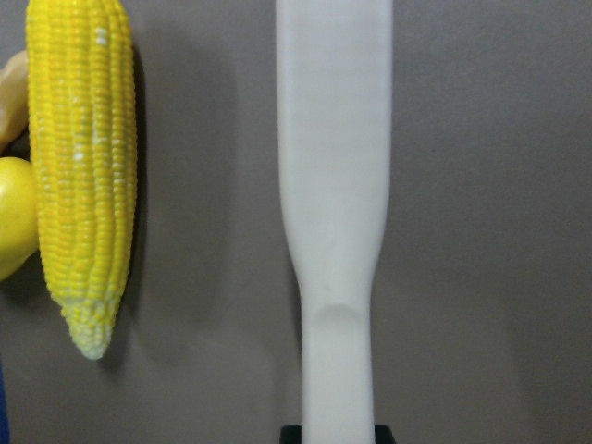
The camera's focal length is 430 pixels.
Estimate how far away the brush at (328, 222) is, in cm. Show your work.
Real size ≈ 3.0 cm
Opposite edges: (284, 222), (385, 222)
Apparent size = 385 - 284 = 101 px
Distance from the camera = focal length * real size / apparent size = 430 * 3.0 / 101 = 12.8 cm
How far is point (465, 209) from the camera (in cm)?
20.9
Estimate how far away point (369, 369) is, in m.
0.13
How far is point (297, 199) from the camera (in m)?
0.12
